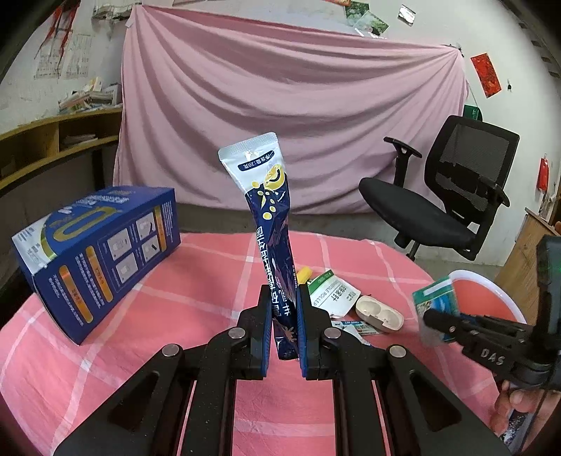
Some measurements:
1. How far back from the lens is the spot at pixel (187, 321)?
A: 8.8 cm
B: 16.4 cm
B
2. How far is the spot at pixel (369, 320) from me, looking through this camera?
A: 13.0 cm
B: 31.7 cm
C: 20.3 cm
D: 49.6 cm
C
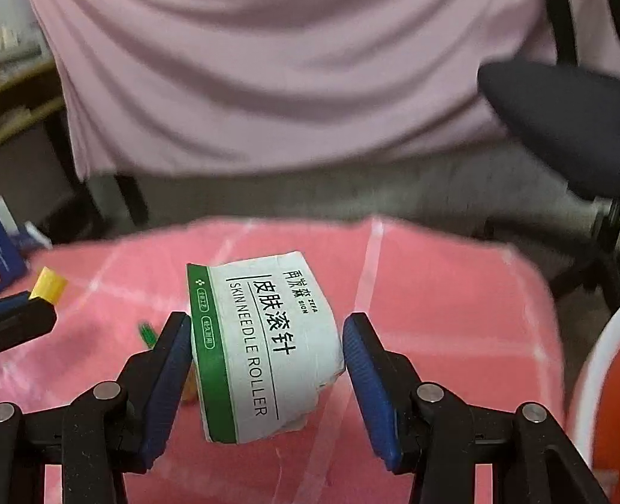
3. How far back from the lens is the spot at pixel (100, 196)?
A: 202.7 cm
B: 303.4 cm
C: 454.1 cm
D: 135.4 cm
D
4. How far is the spot at pixel (478, 15) from me, looking through this camera?
A: 40.4 cm
B: 111.6 cm
C: 24.3 cm
D: 67.1 cm
D
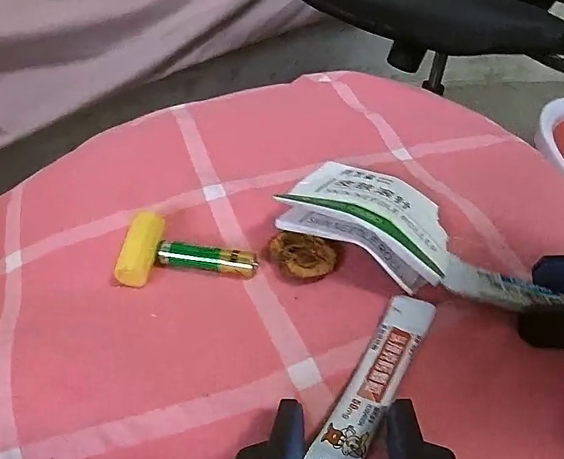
5. How far back from the lens is the spot at pixel (193, 244)?
A: 17.7 cm
B: 10.2 cm
C: 5.9 cm
D: 30.8 cm
A
6. How far is the spot at pixel (184, 109) from me, looking through this camera?
A: 38.7 cm
B: 25.1 cm
B
